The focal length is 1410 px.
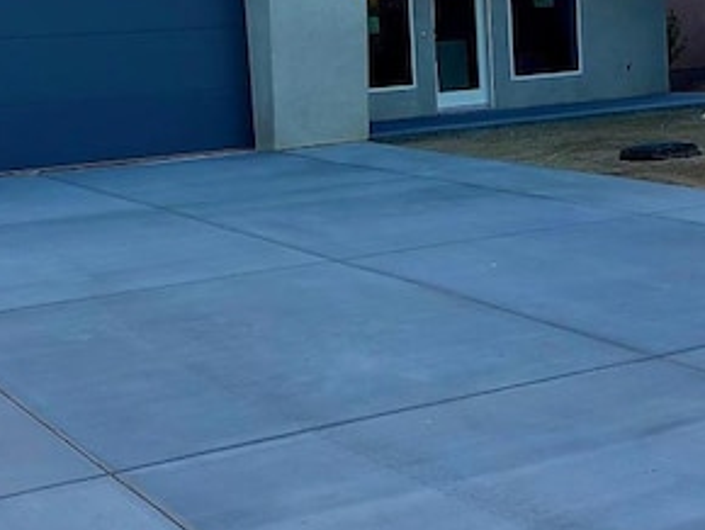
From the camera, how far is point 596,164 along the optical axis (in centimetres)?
1351

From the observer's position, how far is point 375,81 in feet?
60.1

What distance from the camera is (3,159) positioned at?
554 inches

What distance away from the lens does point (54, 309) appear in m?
7.80

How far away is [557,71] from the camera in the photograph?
1984 cm

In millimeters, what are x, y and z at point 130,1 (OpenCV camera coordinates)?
(-2314, -2745, 14544)

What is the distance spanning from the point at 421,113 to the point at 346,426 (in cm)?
1338

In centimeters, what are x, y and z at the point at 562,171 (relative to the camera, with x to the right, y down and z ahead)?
(189, -85, 1282)

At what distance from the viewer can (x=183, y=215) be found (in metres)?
11.0

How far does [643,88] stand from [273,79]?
7.64 metres

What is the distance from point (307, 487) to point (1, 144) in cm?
984

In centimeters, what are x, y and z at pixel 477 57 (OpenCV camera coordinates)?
(170, -282, 1917)

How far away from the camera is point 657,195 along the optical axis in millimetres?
11111

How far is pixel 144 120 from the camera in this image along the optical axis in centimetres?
1478

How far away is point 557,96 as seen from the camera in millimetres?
19859

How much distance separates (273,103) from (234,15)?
107cm
